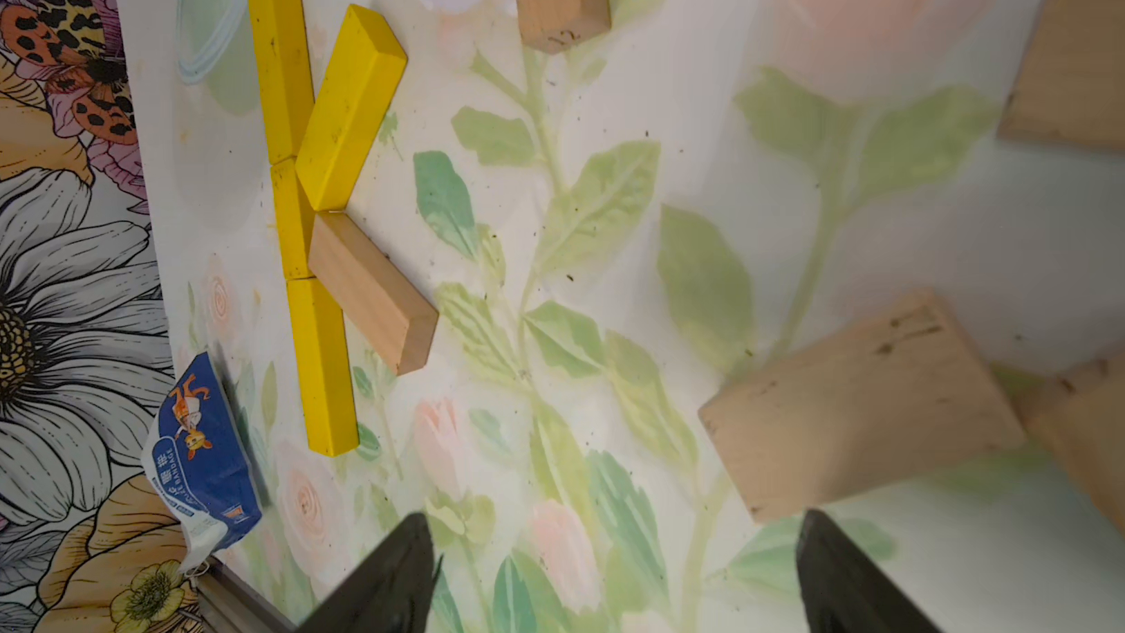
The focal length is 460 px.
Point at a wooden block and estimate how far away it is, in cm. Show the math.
Location: (881, 405)
Edges: (735, 484), (982, 361)
Size in the image = sqrt((982 - 735)**2 + (484 - 361)**2) = 276 px
True size ~ 6.2 cm
Depth = focal length * true size / size in the image = 460 * 6.2 / 276 = 10.3 cm
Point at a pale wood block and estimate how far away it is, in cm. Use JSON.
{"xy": [373, 292], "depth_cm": 21.2}
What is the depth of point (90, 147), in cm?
48.7
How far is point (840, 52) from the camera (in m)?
0.110
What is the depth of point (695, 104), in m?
0.132
